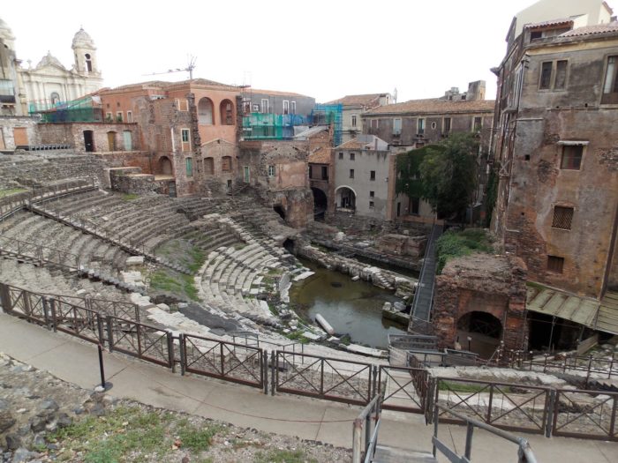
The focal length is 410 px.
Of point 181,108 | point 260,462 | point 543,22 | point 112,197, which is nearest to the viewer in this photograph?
point 260,462

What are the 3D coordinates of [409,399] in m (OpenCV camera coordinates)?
(2.21, 3.69, 9.05)

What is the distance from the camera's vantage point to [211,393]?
8195 mm

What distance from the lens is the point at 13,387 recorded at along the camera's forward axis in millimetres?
7902

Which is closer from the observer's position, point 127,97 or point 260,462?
point 260,462

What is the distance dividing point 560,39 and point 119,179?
2573cm

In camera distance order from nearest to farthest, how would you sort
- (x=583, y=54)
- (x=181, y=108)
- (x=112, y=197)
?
(x=583, y=54) → (x=112, y=197) → (x=181, y=108)

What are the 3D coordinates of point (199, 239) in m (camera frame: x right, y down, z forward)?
(-6.88, 0.50, 25.97)

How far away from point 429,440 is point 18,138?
32806 millimetres

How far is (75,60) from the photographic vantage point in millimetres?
53719

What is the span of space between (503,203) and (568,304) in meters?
5.75

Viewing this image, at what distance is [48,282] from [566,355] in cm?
1707

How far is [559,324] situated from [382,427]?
1119cm

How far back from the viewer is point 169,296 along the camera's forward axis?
53.5 ft

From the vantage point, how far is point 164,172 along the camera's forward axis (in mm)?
31906

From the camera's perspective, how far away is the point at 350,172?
118 ft

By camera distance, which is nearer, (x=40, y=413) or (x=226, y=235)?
(x=40, y=413)

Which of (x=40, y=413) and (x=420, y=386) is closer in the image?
(x=40, y=413)

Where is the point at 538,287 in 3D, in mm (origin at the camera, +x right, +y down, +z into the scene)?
(9979, 2423, 17922)

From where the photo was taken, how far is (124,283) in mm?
16094

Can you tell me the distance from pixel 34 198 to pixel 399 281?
19.8 meters

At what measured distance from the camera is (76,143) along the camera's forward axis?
1165 inches

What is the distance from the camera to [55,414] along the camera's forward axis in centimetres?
720
